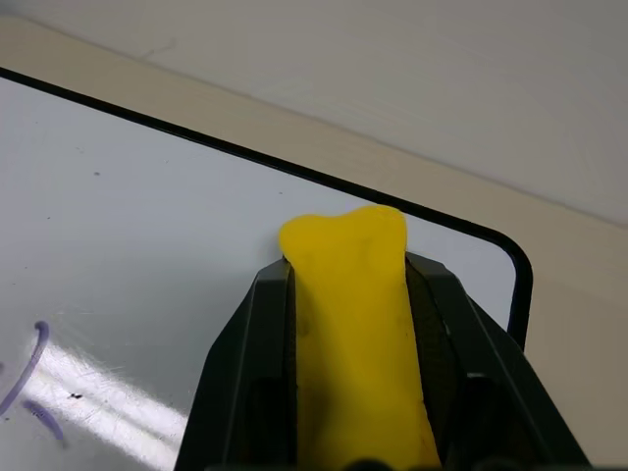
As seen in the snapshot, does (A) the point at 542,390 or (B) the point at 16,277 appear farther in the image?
(B) the point at 16,277

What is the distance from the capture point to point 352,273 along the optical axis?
9.2 cm

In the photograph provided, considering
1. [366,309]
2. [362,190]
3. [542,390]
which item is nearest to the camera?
[542,390]

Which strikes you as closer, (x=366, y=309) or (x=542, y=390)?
(x=542, y=390)

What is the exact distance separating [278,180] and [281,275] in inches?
1.93

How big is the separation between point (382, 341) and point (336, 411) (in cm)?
1.7

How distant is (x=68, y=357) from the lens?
0.337 feet

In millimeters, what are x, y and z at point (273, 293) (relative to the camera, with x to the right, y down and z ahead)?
(-7, 12, 78)

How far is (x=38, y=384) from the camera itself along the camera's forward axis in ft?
0.327

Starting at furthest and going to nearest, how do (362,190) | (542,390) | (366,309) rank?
(362,190) → (366,309) → (542,390)

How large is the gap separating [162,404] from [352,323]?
5.3cm

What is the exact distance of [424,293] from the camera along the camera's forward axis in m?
0.080

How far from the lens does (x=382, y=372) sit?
0.082 meters

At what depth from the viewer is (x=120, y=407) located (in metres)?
0.097

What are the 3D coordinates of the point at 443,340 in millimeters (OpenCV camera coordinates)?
(24, 18, 68)

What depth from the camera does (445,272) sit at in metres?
0.085

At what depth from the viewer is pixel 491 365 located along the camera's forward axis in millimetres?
62

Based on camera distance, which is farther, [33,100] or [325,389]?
[33,100]

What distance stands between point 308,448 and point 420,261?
4.7 cm

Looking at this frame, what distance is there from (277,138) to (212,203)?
0.123 feet

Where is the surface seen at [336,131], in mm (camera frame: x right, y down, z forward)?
(11, -39, 147)

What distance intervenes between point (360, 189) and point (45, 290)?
9.9 cm

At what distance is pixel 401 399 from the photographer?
79 mm
